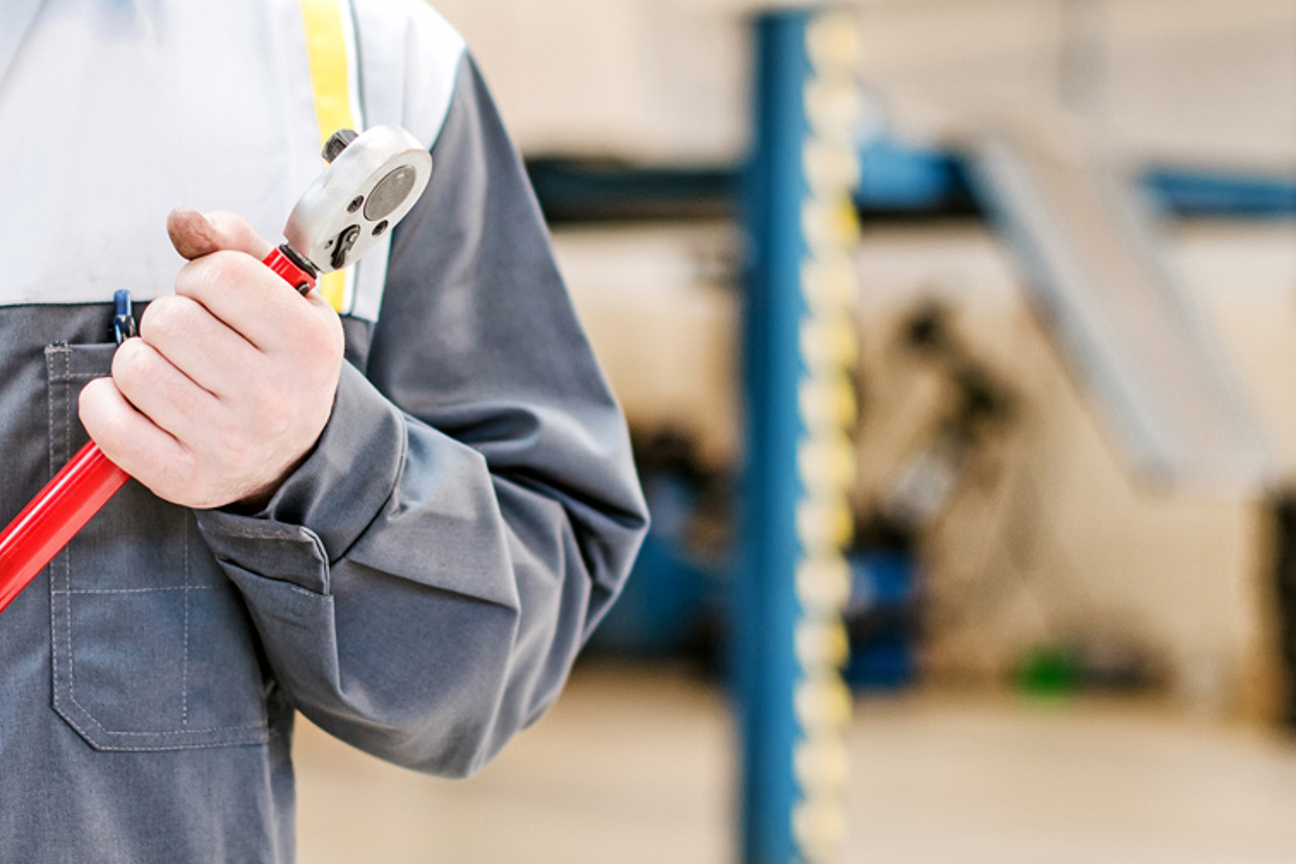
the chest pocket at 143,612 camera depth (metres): 1.09
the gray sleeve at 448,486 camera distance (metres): 1.10
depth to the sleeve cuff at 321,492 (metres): 1.06
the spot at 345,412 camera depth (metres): 1.06
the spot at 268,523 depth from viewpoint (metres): 1.06
